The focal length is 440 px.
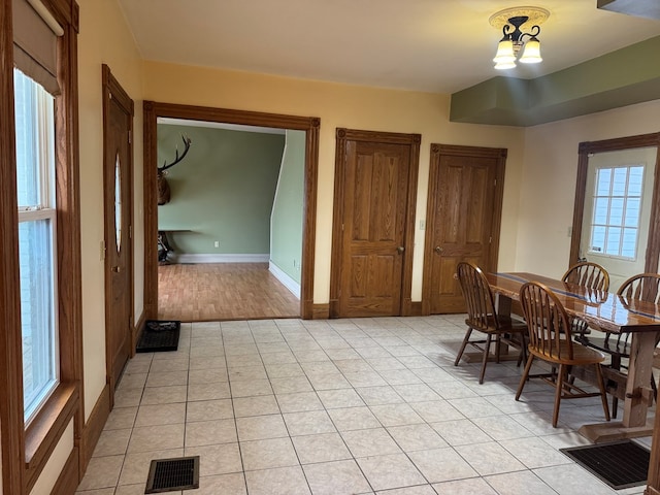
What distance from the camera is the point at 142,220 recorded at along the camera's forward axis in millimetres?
4441

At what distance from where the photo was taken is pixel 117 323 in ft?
10.7

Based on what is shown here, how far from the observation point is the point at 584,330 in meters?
3.61

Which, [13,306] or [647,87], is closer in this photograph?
[13,306]

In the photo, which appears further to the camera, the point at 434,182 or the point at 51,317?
the point at 434,182

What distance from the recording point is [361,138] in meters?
5.09

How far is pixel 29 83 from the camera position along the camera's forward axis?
1.76m

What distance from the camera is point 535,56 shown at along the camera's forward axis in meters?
2.98

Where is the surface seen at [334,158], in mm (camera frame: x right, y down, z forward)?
(53, -1014, 5047)

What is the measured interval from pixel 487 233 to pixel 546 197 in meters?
0.80

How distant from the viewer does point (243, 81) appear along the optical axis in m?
4.68

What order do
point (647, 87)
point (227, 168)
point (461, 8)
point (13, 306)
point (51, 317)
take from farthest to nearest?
point (227, 168), point (647, 87), point (461, 8), point (51, 317), point (13, 306)

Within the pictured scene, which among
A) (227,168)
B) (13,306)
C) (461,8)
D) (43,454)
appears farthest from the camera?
(227,168)

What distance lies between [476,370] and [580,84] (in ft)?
8.87

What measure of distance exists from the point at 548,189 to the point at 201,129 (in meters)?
6.64

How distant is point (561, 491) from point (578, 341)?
161 centimetres

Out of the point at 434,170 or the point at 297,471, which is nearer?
the point at 297,471

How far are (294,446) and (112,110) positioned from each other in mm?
2470

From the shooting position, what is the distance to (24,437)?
1.44 meters

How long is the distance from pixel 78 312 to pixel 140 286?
2.38 m

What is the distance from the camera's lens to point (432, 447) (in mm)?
2537

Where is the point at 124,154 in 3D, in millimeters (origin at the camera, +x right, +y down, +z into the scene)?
(-1604, -728, 3463)

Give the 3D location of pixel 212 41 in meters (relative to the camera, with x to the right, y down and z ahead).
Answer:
(-1.01, -1.77, 3.82)
